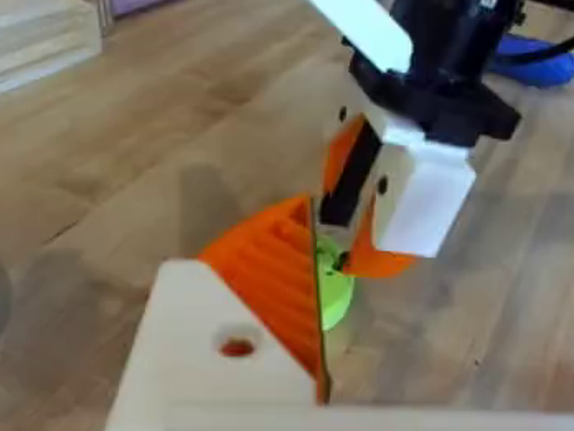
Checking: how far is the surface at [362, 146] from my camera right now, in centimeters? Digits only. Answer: 33.6
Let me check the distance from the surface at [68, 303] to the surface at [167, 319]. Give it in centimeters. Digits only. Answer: 28.1
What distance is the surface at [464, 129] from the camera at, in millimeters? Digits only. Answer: 284
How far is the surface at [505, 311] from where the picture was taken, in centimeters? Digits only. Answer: 38.8
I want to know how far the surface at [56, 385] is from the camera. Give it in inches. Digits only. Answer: 12.9
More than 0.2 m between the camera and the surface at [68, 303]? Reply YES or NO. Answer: YES
